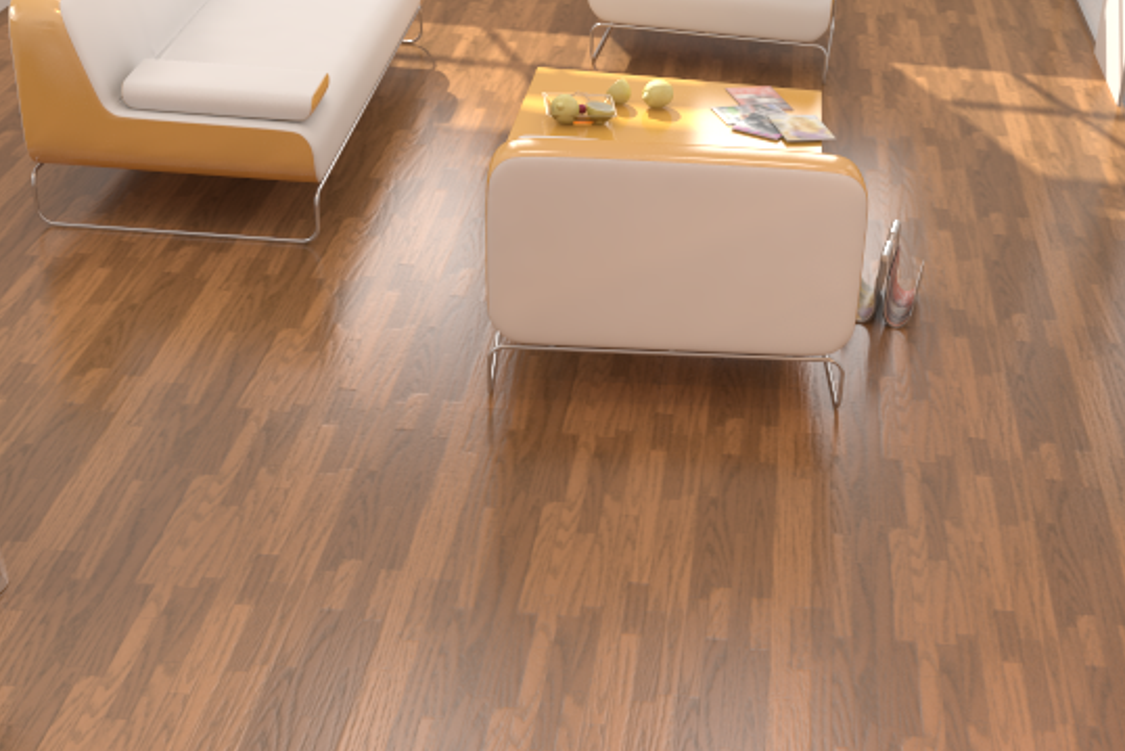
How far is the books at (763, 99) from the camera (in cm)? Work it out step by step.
Opposite edges: (725, 88), (792, 109)
Actual size ≈ 24.2 cm
Size in the image = sqrt((792 - 725)^2 + (109 - 88)^2) = 70 px
Focal length ≈ 1850 px
Depth = focal length * actual size / size in the image = 1850 * 24.2 / 70 = 639.6 cm
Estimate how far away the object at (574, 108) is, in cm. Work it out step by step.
Opposite edges: (545, 109), (616, 108)
Actual size ≈ 23.0 cm
Size in the image = sqrt((616 - 545)^2 + (109 - 108)^2) = 71 px
Depth = focal length * actual size / size in the image = 1850 * 23.0 / 71 = 599.3 cm
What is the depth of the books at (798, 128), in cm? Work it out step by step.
Opposite edges: (769, 119), (834, 139)
Actual size ≈ 22.6 cm
Size in the image = sqrt((834 - 769)^2 + (139 - 119)^2) = 68 px
Depth = focal length * actual size / size in the image = 1850 * 22.6 / 68 = 614.9 cm
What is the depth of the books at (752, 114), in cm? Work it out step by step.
Opposite edges: (711, 107), (789, 115)
Actual size ≈ 26.4 cm
Size in the image = sqrt((789 - 711)^2 + (115 - 107)^2) = 78 px
Depth = focal length * actual size / size in the image = 1850 * 26.4 / 78 = 626.2 cm
